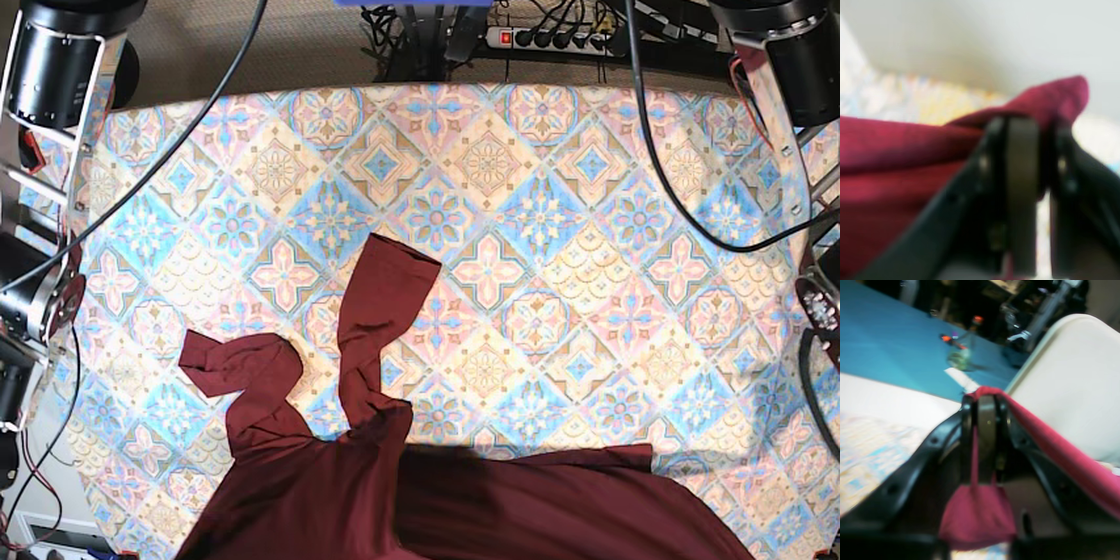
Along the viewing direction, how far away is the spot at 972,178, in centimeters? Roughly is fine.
9
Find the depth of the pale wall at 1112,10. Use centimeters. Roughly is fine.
44
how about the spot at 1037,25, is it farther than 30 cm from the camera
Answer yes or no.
Yes
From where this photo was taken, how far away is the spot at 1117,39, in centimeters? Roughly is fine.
47
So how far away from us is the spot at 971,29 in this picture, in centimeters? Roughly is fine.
55
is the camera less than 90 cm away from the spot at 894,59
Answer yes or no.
Yes
